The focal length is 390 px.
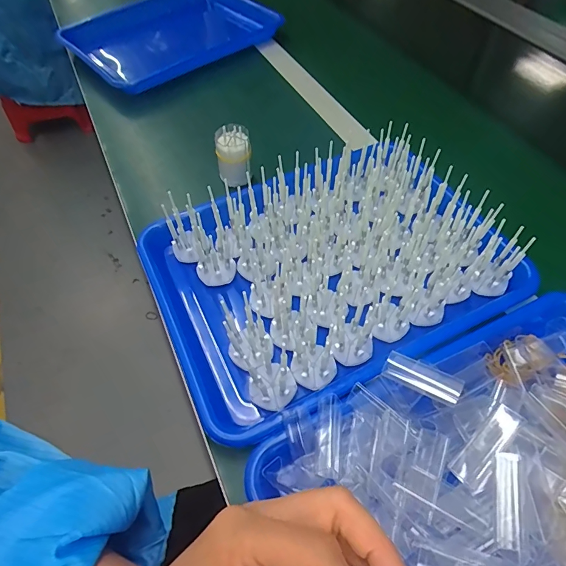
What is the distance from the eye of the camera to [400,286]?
0.371m

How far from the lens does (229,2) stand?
0.818 meters

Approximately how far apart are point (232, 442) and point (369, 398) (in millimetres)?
109

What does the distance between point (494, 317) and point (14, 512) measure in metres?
0.379

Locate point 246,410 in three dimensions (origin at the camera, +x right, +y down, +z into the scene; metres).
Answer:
(-0.030, 0.106, 0.326)

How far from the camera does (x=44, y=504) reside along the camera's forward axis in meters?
0.234

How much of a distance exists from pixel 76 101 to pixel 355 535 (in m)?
2.162

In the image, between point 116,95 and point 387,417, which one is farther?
point 116,95

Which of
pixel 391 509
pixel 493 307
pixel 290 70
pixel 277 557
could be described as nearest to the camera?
pixel 277 557

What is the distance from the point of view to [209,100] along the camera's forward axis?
60.9cm

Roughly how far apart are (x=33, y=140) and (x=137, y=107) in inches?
71.58

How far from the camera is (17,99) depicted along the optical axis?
196.3cm

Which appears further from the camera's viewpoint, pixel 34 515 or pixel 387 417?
pixel 387 417

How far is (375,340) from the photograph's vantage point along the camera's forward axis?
344mm

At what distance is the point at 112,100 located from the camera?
62.1 centimetres

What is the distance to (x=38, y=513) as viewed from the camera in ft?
0.754

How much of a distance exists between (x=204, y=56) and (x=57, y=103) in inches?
61.06

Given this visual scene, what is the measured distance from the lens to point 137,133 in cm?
57.5

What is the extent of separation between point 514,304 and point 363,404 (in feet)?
0.559

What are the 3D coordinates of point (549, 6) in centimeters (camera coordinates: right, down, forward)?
(81.8, -84.8, 119.8)

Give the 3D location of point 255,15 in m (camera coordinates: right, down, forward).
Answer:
(-0.047, -0.449, 0.656)

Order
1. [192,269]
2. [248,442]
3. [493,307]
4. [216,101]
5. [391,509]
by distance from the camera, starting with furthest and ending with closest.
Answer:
[216,101] → [192,269] → [493,307] → [248,442] → [391,509]

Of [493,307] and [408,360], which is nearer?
[408,360]
